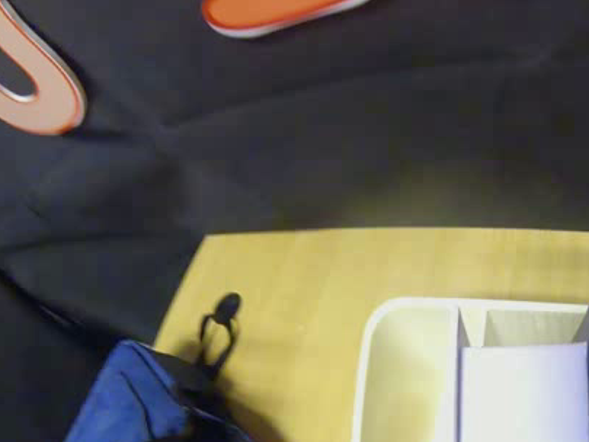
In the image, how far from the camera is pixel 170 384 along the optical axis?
53.3cm

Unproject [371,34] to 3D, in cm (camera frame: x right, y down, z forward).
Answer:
(3.4, -13.8, 28.2)

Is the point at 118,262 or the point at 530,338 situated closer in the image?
the point at 530,338

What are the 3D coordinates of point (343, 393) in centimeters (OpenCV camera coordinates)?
(5.0, 22.1, 50.2)

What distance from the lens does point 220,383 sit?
62.0cm

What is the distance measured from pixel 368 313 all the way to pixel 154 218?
36.3 cm

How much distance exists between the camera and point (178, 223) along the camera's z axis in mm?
710

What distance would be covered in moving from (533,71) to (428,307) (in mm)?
199

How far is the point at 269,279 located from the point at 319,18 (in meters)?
0.479

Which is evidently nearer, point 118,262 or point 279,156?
point 279,156

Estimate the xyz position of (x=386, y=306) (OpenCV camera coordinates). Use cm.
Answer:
(6.9, 7.3, 34.0)

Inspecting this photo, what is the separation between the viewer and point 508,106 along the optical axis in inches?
11.81

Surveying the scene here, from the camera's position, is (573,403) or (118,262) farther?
(118,262)

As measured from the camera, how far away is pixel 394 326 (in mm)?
351

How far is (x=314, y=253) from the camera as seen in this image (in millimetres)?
678

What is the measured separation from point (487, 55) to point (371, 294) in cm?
38.8

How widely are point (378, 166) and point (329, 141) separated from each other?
0.060m

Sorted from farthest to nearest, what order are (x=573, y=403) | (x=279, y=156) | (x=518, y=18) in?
(x=279, y=156)
(x=518, y=18)
(x=573, y=403)

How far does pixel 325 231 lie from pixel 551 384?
0.598 metres

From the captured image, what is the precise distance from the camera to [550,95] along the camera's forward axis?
0.891 feet

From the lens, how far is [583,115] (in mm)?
278

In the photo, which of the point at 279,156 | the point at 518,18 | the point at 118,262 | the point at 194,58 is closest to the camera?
the point at 518,18

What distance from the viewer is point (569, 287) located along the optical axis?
44.2 cm
